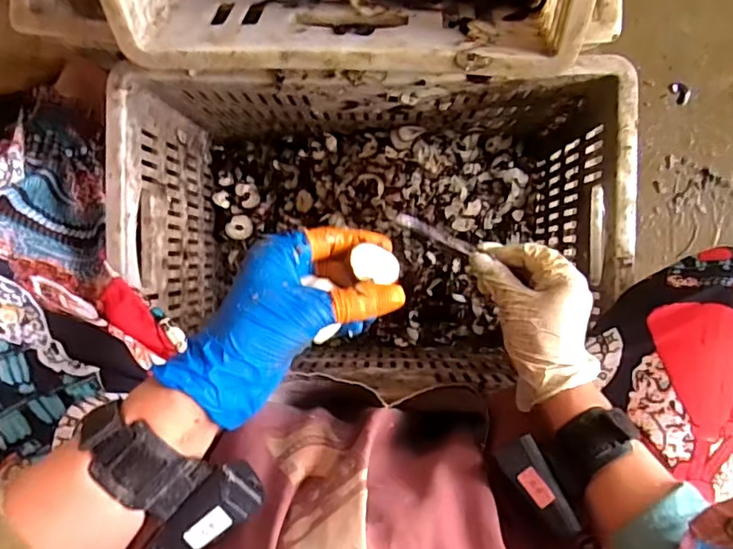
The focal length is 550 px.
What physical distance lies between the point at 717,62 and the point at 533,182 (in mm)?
307

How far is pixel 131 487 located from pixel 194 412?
46mm

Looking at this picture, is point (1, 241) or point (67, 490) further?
point (1, 241)

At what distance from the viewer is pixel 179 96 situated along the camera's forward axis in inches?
21.05

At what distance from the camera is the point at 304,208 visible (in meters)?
0.729

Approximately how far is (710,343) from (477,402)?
0.178 meters

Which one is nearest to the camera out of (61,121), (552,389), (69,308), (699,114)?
(552,389)

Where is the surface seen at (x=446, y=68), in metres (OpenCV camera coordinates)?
(0.060, -0.153, 0.407)

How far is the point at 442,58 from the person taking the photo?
0.403 metres

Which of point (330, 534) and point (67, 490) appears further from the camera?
point (330, 534)

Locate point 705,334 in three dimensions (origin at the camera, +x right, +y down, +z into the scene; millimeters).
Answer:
(255, 45, 409)

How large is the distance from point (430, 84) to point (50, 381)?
1.279ft

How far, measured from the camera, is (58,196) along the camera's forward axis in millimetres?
555

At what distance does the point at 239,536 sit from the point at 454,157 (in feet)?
1.688

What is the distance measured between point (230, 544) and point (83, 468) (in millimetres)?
96

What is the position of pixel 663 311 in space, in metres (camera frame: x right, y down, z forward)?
(0.234, 0.029, 0.431)

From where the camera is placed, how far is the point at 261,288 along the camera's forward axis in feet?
1.040

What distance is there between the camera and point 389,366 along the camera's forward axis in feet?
1.960

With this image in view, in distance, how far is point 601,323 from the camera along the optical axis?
457 millimetres

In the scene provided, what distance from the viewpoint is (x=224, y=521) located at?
0.302m

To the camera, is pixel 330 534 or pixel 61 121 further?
pixel 61 121

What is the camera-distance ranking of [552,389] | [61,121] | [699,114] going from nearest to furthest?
1. [552,389]
2. [61,121]
3. [699,114]

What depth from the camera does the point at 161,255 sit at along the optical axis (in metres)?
0.569
